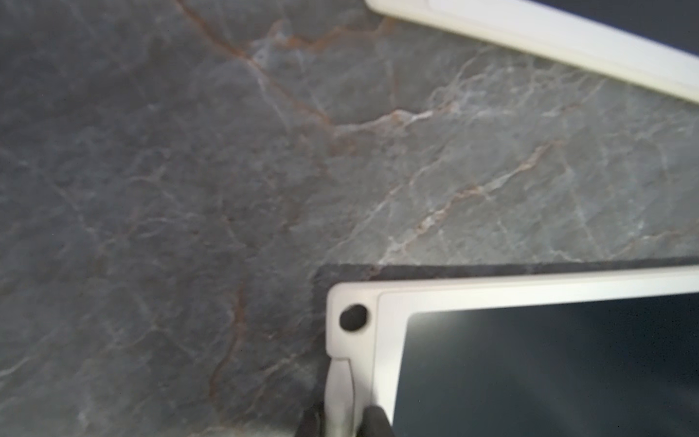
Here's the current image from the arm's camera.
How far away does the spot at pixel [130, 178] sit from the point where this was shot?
6.6 centimeters.
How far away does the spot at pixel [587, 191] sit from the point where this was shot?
9.3 centimeters.
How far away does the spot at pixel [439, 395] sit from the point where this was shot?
9.3 centimeters.
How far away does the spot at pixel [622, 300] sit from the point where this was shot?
10.0 centimeters.
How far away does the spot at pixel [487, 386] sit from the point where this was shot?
9.6 centimeters.
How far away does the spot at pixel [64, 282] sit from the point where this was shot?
6.7 centimeters.
